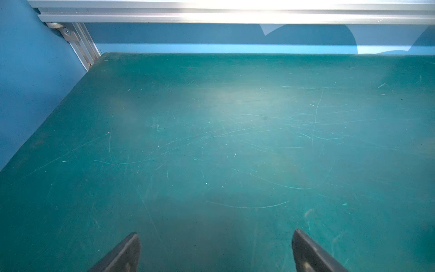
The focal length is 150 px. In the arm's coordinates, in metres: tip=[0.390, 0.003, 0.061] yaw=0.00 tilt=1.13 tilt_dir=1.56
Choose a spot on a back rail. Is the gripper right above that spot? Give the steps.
Back rail: pixel (235, 14)
Going straight down, the gripper lands at: (215, 239)
Gap right in the image ≈ 0.038 m
Gap up in the image ≈ 0.333 m
Image right, in the arm's axes = (cos(yaw), sin(yaw)) = (cos(0.00), sin(0.00)) = (1.000, 0.000)
Image up, in the arm's axes = (-sin(yaw), cos(yaw)) = (0.000, 1.000)
Move = gap right × image right + gap up × image up = 0.038 × (1.000, 0.000) + 0.333 × (0.000, 1.000) = (0.038, 0.333) m
Goal = tip + move = (0.390, 0.003) + (0.038, 0.333) = (0.428, 0.336) m
Distance to move = √(0.038² + 0.333²) = 0.335 m
Lined up (within 0.02 m)? 0.335 ≥ 0.02, so no
